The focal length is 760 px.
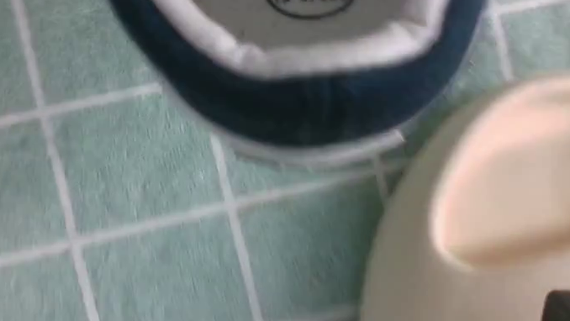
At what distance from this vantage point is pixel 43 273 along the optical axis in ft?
0.76

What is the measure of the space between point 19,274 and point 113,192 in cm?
3.7

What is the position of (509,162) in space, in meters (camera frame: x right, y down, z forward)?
(0.065, 0.001, 0.218)

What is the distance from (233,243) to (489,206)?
7.8cm

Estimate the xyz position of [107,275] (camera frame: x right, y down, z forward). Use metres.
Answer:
(-0.054, 0.035, 0.233)

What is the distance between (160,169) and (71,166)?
0.03 meters

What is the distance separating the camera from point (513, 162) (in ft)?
0.72

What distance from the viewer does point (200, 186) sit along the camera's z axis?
0.24 m

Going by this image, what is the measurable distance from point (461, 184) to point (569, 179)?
0.120 ft

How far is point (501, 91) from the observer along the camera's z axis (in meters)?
0.22

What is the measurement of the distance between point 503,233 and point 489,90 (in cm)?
4.4

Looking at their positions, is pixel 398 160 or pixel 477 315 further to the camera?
pixel 398 160

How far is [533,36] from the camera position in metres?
0.24

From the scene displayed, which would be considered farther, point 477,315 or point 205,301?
point 205,301

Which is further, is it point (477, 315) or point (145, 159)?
point (145, 159)

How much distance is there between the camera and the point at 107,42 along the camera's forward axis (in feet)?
0.77

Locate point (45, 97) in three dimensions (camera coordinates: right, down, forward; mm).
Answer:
(-73, -19, 234)

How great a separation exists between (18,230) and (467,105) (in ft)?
0.46

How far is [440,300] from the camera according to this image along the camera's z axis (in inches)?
7.90

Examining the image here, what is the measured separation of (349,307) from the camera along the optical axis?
238 millimetres

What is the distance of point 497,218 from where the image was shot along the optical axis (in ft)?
0.71
